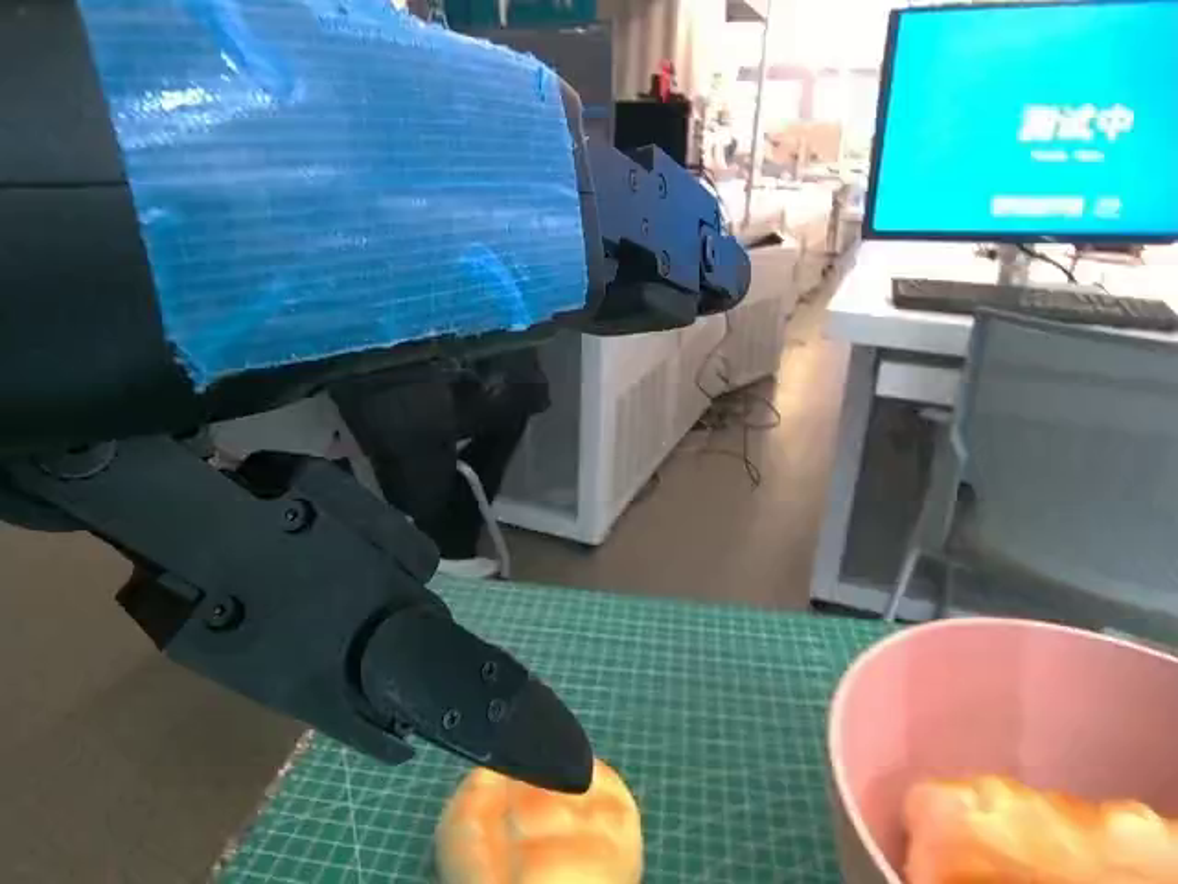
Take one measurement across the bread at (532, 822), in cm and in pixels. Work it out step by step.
Real span ≈ 7.6 cm
Opposite edges: (440, 822), (639, 822)
Span in the image = 639 - 440 = 199 px
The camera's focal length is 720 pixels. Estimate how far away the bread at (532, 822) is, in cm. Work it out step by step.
Distance from the camera = focal length · real span / span in the image = 720 · 7.6 / 199 = 27.5 cm
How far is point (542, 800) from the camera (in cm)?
26.5
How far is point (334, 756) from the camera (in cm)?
34.1
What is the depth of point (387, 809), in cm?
31.5
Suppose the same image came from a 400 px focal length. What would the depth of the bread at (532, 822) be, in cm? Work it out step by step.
Distance from the camera = focal length · real span / span in the image = 400 · 7.6 / 199 = 15.3 cm
